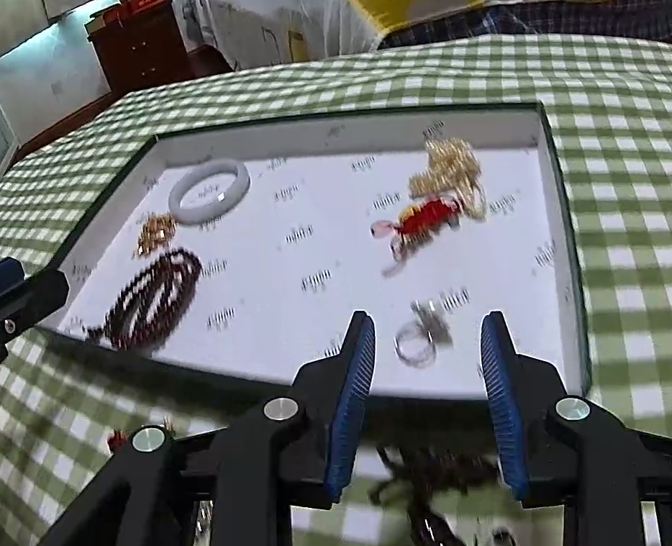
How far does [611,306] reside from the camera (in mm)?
190

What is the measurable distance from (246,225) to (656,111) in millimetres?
340

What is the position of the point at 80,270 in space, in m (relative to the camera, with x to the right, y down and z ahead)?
(-0.201, 0.005, 0.307)

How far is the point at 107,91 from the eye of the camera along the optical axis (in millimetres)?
2222

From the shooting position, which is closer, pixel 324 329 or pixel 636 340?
pixel 636 340

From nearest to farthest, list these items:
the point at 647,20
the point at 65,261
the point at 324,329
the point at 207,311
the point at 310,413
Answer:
the point at 310,413 < the point at 324,329 < the point at 207,311 < the point at 65,261 < the point at 647,20

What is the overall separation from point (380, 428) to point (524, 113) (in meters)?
0.223

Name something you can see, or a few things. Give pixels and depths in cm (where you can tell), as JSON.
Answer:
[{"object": "pearl necklace", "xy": [450, 173]}, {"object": "white-lined tray", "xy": [565, 198]}, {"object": "red-and-gold charm", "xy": [421, 220], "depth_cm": 24.7}, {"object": "white bangle", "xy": [211, 191]}, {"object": "ring", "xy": [421, 342]}]

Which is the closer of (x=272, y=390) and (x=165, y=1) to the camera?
(x=272, y=390)

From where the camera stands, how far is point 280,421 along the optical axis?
79 millimetres

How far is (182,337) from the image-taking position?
0.249 m

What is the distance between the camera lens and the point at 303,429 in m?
0.080

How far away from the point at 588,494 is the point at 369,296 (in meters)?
0.185

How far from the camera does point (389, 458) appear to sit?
0.173 meters

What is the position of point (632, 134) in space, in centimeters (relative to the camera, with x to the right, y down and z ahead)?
(22.3, -10.3, 27.0)

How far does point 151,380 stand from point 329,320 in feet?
0.363

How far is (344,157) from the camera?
1.079 ft

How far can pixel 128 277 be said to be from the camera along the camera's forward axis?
30.0cm
